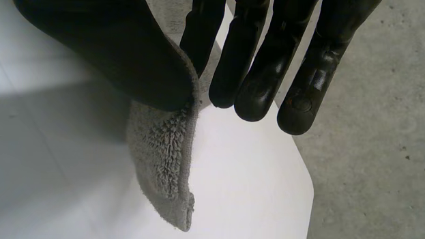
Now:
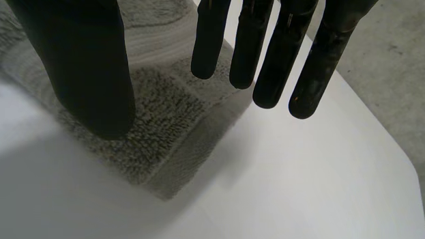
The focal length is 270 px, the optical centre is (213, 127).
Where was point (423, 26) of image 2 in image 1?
[342, 70]
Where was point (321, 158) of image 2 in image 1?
[227, 174]
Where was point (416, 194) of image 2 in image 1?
[307, 210]
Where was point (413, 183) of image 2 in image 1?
[308, 200]
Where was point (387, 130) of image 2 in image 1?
[299, 151]
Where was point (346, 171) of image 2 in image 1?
[248, 188]
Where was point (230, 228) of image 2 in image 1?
[114, 238]
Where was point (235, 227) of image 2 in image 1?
[120, 237]
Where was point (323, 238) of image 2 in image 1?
out of view
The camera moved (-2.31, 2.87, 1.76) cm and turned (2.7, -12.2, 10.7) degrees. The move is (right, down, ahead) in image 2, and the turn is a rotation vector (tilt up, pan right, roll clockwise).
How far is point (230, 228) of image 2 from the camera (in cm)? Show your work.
In image 1: (114, 238)
Lens distortion: small
Corrected for the turn = (114, 238) rotated by (-2.7, 12.2, -10.7) degrees = (196, 259)
Shift in x = 196 - 230 = -34 px
Pixels from centre = 196 - 213 = -17 px
Depth = (focal length * move right - pixels from centre * move ahead) / shift = (270 * (-2.31) - (-17) * 1.76) / (-34) = (-623.7 - (-29.92)) / (-34) = -593.78 / (-34) = 17.5 cm
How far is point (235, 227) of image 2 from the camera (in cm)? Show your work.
In image 1: (120, 237)
Lens distortion: small
Corrected for the turn = (120, 237) rotated by (-2.7, 12.2, -10.7) degrees = (202, 257)
Shift in x = 202 - 235 = -33 px
Pixels from centre = 202 - 213 = -11 px
Depth = (focal length * move right - pixels from centre * move ahead) / shift = (270 * (-2.31) - (-11) * 1.76) / (-33) = (-623.7 - (-19.36)) / (-33) = -604.34 / (-33) = 18.3 cm
